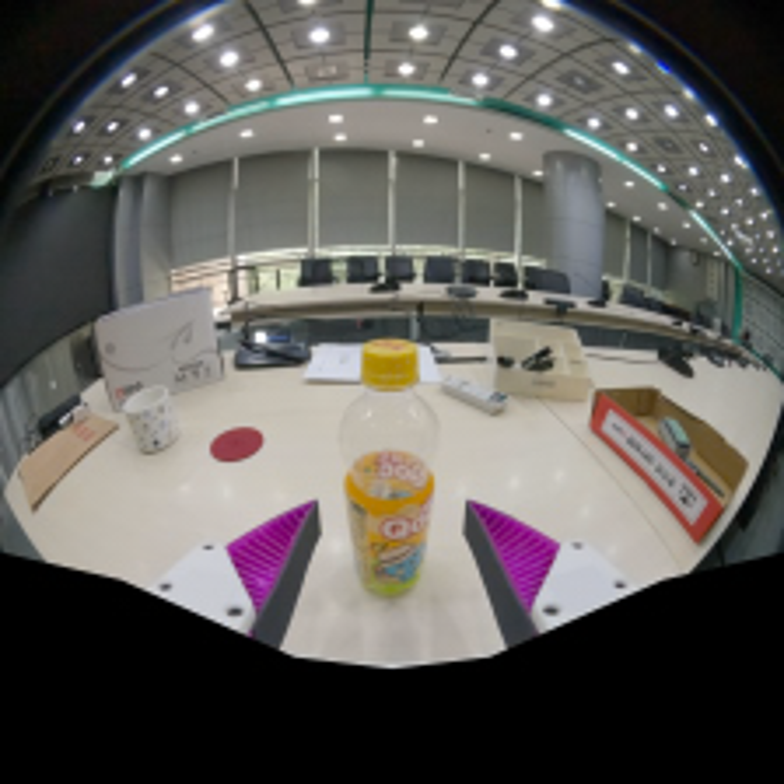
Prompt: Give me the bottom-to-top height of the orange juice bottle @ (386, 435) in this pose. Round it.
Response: Its top is 21cm up.

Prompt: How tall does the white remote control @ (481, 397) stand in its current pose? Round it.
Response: It's 3cm tall.

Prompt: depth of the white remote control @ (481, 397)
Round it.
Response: Approximately 53cm.

